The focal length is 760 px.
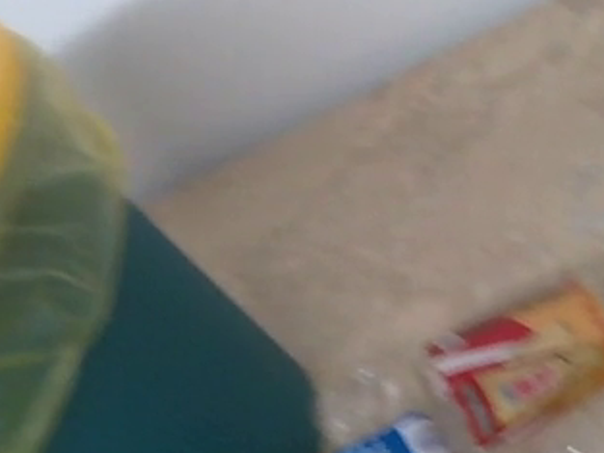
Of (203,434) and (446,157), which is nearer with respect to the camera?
(203,434)

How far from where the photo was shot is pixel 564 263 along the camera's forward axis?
1.529ft

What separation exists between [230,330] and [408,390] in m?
0.114

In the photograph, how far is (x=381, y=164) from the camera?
0.614 m

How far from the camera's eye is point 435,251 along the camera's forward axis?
531mm

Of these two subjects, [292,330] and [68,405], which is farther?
[292,330]

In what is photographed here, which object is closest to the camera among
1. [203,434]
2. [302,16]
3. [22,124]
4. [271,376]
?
[22,124]

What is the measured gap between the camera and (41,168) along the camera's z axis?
0.314m

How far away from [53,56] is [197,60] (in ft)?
0.423

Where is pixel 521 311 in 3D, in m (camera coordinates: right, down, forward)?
(0.116, 0.045, 0.398)

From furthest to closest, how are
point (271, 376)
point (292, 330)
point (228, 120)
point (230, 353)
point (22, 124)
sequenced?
1. point (228, 120)
2. point (292, 330)
3. point (271, 376)
4. point (230, 353)
5. point (22, 124)

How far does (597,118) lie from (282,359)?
0.268m

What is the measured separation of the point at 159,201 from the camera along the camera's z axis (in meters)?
0.776

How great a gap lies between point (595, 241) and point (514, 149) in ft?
0.347

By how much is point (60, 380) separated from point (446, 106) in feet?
1.308

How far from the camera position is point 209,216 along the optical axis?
70.9cm

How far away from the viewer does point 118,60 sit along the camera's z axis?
682 millimetres

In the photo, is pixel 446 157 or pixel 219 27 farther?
pixel 219 27

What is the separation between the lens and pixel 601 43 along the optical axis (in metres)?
0.552

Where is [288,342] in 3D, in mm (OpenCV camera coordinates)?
(-10, 86, 561)

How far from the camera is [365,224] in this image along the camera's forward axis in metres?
0.586

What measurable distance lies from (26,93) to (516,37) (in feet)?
1.369

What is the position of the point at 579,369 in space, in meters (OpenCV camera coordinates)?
(0.139, 0.072, 0.378)
